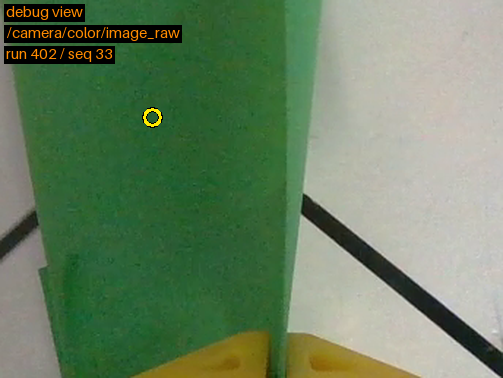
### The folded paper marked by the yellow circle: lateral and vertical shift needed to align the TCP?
Left 2.6cm; up 2.4cm

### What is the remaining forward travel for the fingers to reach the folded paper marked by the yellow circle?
Roughly 4.4cm

